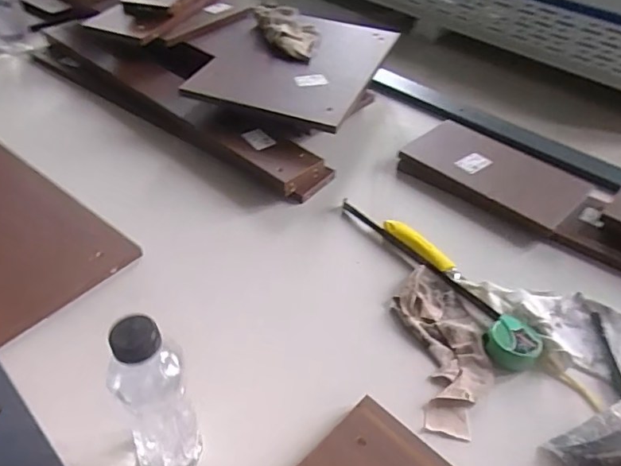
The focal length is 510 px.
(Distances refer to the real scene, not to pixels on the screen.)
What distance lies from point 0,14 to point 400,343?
1.352 metres

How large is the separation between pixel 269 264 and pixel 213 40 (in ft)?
2.044

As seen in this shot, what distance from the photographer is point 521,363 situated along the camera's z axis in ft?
2.154

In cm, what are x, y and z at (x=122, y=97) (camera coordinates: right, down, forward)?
(-42.0, -30.2, 113.1)

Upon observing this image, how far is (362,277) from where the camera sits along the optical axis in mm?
776

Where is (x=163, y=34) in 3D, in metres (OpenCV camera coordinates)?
(-0.339, -0.457, 1.173)

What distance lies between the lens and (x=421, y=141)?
1.032 meters

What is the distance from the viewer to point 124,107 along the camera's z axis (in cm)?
113.2

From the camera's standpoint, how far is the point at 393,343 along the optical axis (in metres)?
0.702

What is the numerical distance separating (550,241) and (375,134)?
15.09 inches

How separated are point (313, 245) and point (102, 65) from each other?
717 mm

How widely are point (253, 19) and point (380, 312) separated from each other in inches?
32.49

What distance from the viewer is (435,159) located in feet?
3.306

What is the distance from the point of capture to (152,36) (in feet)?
3.708

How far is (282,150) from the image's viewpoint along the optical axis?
936mm

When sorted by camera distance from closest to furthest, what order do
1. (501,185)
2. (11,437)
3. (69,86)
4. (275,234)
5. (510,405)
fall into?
1. (11,437)
2. (510,405)
3. (275,234)
4. (501,185)
5. (69,86)

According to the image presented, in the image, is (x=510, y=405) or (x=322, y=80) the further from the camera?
(x=322, y=80)

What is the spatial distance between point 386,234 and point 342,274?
0.346 feet

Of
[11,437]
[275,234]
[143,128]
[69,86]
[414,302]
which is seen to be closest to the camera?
[11,437]

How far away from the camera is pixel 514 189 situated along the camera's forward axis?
3.202 ft

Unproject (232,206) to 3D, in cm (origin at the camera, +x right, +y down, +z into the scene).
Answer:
(-14.0, -4.8, 91.1)

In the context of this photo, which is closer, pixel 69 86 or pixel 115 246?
pixel 115 246

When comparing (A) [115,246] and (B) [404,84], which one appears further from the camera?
(B) [404,84]
